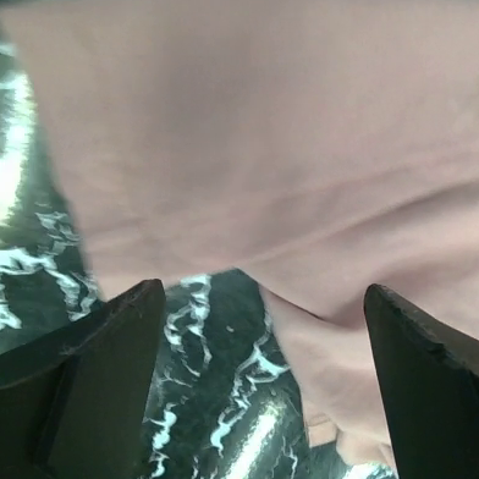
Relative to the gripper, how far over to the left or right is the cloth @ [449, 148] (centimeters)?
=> Estimate: 8.4cm to the right.
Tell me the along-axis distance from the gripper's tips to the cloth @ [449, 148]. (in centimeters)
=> Roughly 9.1cm.
